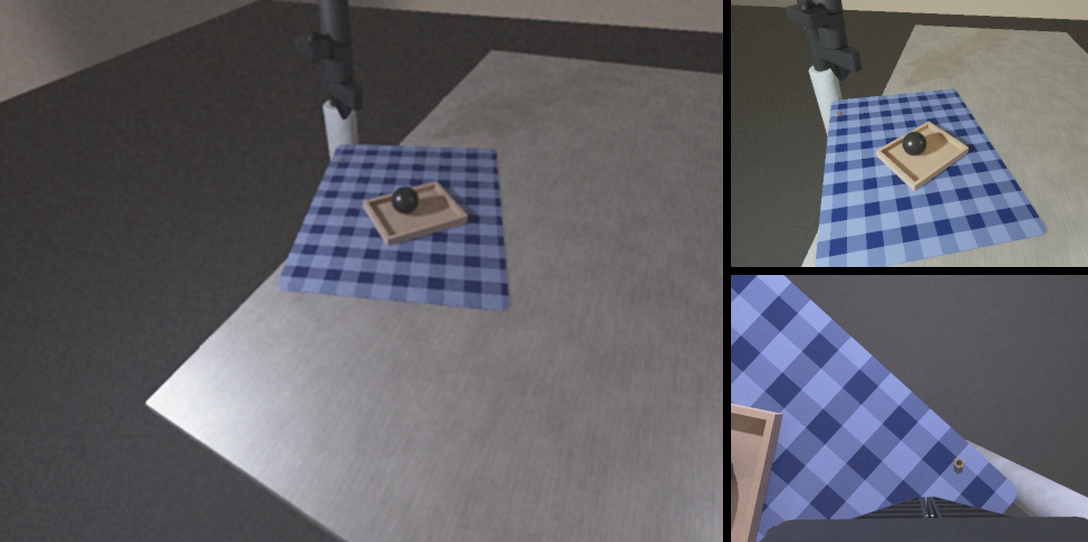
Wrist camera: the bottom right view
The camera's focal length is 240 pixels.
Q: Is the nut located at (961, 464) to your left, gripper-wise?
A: No
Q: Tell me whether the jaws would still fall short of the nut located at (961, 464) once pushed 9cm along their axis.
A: Yes
